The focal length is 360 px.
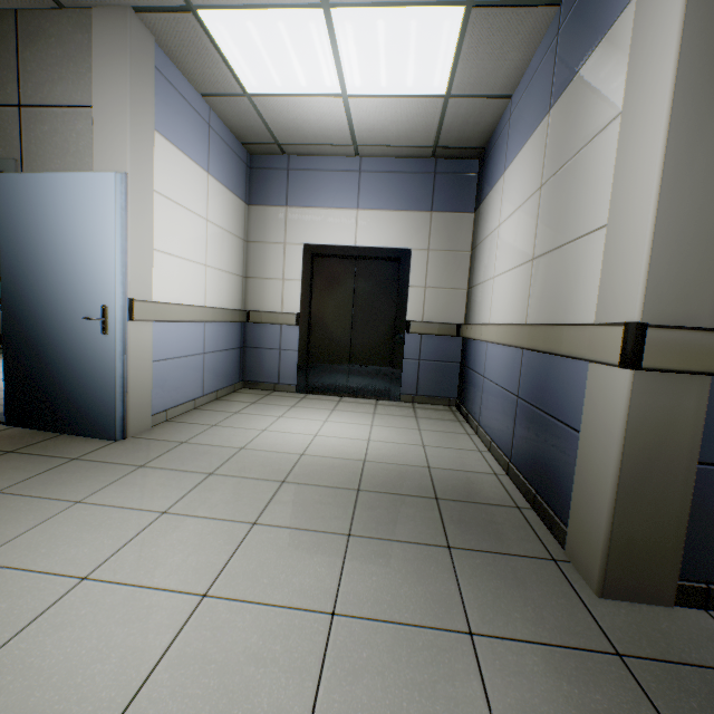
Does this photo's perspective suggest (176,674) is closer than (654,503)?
Yes

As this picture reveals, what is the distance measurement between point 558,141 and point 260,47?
250 cm

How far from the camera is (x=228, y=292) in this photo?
4.61m

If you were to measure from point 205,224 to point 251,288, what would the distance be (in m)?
1.27

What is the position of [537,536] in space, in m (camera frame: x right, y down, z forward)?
(0.97, 0.97, 1.92)

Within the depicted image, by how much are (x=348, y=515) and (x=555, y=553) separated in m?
1.06

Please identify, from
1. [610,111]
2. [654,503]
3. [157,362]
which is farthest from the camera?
[157,362]

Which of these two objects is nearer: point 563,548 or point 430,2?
point 563,548

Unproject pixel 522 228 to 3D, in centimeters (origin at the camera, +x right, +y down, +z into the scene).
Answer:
(131, -102, 282)

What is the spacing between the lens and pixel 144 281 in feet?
9.91

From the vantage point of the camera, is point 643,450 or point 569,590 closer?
point 643,450

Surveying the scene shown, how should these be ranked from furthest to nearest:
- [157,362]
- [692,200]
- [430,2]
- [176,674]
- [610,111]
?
[157,362] > [430,2] > [610,111] > [692,200] > [176,674]

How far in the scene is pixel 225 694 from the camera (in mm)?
1021

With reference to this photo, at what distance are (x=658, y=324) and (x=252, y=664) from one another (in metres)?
1.86

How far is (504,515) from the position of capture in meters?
2.11

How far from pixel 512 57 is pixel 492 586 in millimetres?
3731

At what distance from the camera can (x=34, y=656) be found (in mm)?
1095

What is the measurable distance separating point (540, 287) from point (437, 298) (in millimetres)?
2519

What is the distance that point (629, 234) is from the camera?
1.46 metres

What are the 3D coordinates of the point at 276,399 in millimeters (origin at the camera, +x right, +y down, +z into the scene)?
(-1057, 561, 4664)

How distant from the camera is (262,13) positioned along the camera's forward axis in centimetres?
263

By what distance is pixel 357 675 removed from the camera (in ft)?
3.61

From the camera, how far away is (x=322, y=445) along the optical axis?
3.09m
